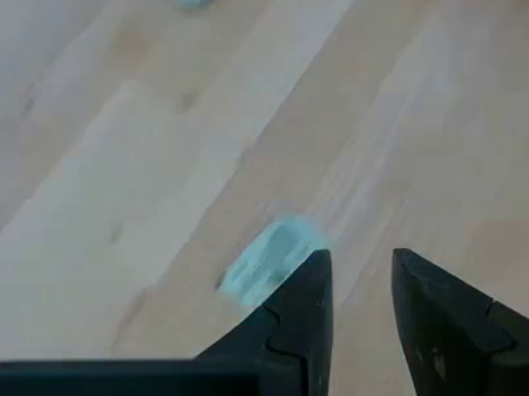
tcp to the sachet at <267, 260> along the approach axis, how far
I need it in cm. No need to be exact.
11 cm
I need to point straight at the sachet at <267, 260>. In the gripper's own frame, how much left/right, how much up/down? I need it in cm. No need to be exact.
left: 4 cm, down: 6 cm
